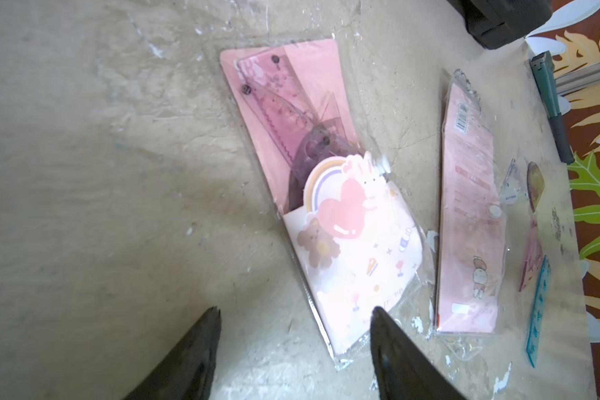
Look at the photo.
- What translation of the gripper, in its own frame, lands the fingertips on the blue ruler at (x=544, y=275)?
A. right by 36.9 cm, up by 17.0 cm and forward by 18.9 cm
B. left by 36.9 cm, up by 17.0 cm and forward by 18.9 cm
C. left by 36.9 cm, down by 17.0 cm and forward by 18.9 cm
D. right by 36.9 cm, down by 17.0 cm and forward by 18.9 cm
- D
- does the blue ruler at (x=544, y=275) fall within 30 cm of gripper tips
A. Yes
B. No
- B
